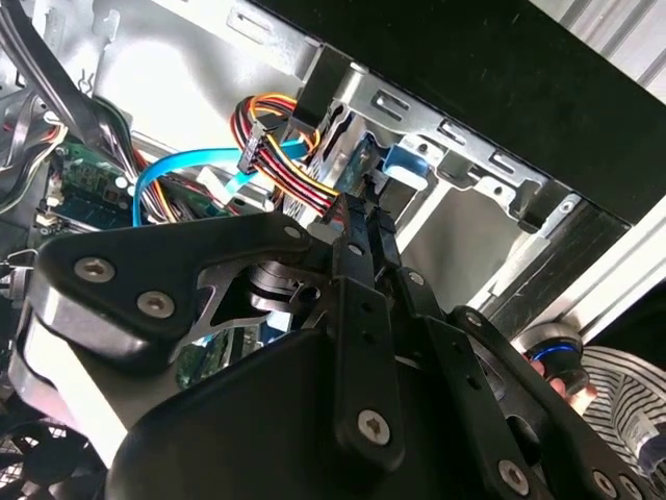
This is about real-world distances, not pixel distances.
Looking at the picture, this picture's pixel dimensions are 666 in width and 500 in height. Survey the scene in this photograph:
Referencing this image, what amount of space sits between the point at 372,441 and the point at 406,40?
101 millimetres

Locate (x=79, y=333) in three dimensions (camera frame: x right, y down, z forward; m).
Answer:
(-0.041, 0.014, 0.067)

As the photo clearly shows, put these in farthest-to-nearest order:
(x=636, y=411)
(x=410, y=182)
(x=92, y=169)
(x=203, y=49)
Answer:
1. (x=636, y=411)
2. (x=92, y=169)
3. (x=203, y=49)
4. (x=410, y=182)

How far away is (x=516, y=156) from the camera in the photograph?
13.6cm

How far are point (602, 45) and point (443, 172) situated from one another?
21.8 cm

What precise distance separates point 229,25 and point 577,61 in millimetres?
100

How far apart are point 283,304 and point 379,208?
0.068 meters

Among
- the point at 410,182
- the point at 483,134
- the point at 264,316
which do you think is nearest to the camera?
the point at 264,316

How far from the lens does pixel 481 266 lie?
0.670ft

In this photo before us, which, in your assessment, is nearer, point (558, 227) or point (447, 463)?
point (447, 463)

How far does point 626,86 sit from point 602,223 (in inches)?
1.92

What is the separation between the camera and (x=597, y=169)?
13.7 cm

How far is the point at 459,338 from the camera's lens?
0.097 metres

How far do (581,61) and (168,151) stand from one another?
0.878ft

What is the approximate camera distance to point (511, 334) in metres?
0.180

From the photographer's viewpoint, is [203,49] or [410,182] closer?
[410,182]

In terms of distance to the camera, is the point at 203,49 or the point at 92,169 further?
the point at 92,169

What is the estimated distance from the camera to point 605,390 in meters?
0.698

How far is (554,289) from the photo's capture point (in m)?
0.167

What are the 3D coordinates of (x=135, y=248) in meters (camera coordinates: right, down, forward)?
(-0.038, 0.000, 0.080)

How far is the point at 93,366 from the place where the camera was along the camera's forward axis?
0.218 ft

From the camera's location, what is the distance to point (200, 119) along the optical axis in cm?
29.4

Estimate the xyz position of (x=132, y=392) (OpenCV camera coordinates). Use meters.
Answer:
(-0.032, 0.023, 0.066)
